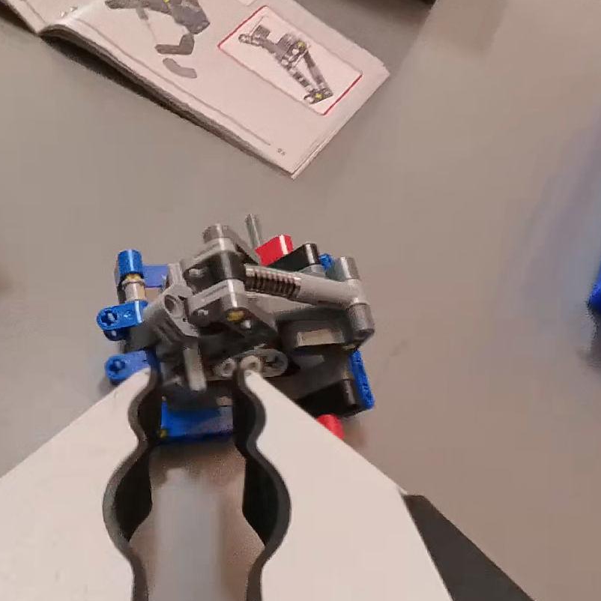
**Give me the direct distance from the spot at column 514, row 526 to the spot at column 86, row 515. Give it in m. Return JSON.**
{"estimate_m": 0.154}

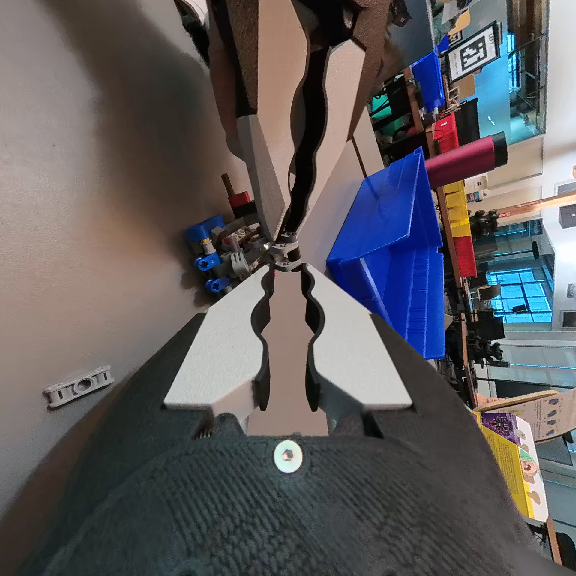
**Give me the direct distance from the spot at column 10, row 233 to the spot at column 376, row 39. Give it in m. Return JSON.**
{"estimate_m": 0.195}

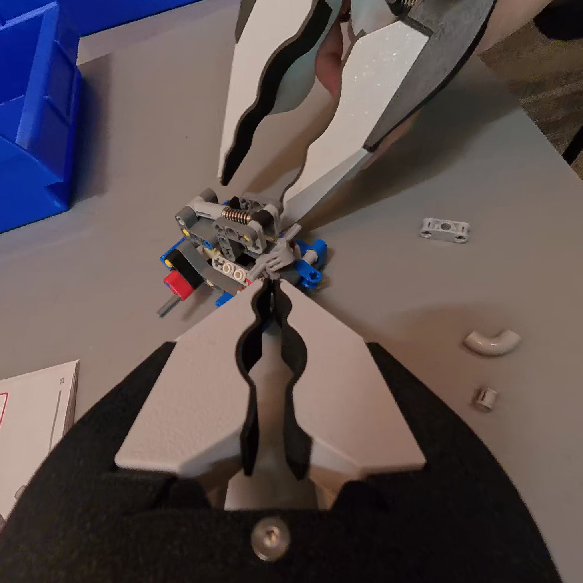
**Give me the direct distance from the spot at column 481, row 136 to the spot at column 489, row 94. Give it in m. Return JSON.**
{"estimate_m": 0.038}

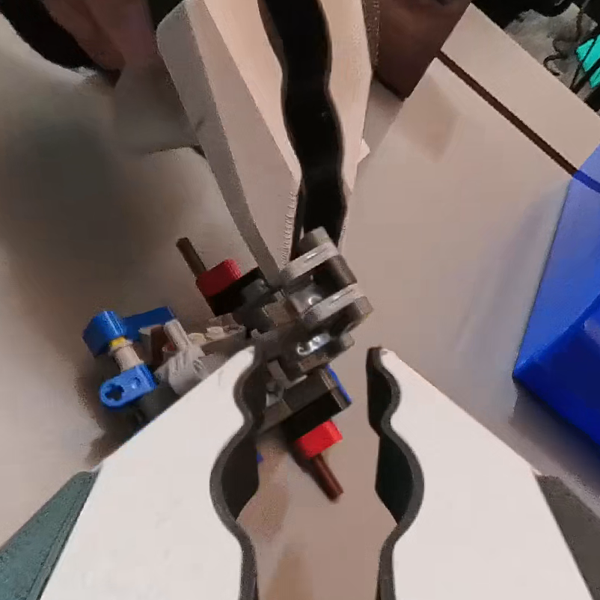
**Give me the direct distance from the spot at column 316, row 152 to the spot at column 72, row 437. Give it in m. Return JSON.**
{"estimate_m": 0.106}

